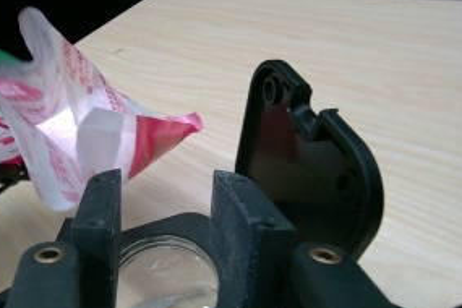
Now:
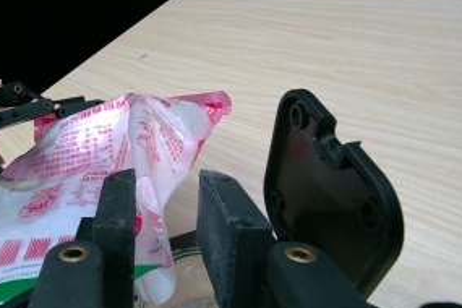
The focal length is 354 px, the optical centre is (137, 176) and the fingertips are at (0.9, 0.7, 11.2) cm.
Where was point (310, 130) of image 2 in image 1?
[284, 103]
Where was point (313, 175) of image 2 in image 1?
[286, 153]
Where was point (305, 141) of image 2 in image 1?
[278, 117]
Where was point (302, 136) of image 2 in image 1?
[275, 112]
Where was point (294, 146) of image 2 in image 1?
[266, 125]
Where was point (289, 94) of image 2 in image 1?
[262, 66]
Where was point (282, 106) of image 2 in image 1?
[255, 81]
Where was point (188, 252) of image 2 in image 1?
[154, 242]
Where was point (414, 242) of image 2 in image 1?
[382, 237]
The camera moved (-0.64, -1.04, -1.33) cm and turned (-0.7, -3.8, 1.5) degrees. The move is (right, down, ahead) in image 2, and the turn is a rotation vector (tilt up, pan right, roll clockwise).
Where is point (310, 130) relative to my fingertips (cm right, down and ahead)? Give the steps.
Same point in image 1: (284, 103)
Lens distortion: small
With the camera's turn undone = (284, 103) rotated by (0.7, 3.8, -1.5) degrees = (311, 92)
Parallax in y = 92 - 130 = -38 px
Pixels from centre = 92 - 176 = -84 px
Depth = (focal length × move down - pixels from centre × move ahead) / parallax = (354 × (-1.04) - (-84) × (-1.33)) / (-38) = (-368.16 - 111.72) / (-38) = -479.88 / (-38) = 12.6 cm
Right of the camera = (x - centre x) × depth / focal length = (310 - 137) × 12.6 / 354 = 6.2 cm
Down from the camera = (y - centre y) × depth / focal length = (130 - 176) × 12.6 / 354 = -1.6 cm
From the fingertips = (right, down, depth) - fingertips = (6.2, -1.6, 12.6) - (0.9, 0.7, 11.2) = (5.3, -2.3, 1.4) cm
Between the fingers? no
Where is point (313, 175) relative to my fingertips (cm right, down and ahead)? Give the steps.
Same point in image 1: (286, 153)
Lens distortion: small
With the camera's turn undone = (286, 153) rotated by (0.7, 3.8, -1.5) degrees = (314, 144)
Parallax in y = 144 - 175 = -31 px
Pixels from centre = 144 - 176 = -32 px
Depth = (focal length × move down - pixels from centre × move ahead) / parallax = (354 × (-1.04) - (-32) × (-1.33)) / (-31) = (-368.16 - 42.56) / (-31) = -410.72 / (-31) = 13.2 cm
Right of the camera = (x - centre x) × depth / focal length = (313 - 137) × 13.2 / 354 = 6.6 cm
Down from the camera = (y - centre y) × depth / focal length = (175 - 176) × 13.2 / 354 = 0.0 cm
From the fingertips = (right, down, depth) - fingertips = (6.6, 0.0, 13.2) - (0.9, 0.7, 11.2) = (5.7, -0.7, 2.0) cm
Between the fingers? no
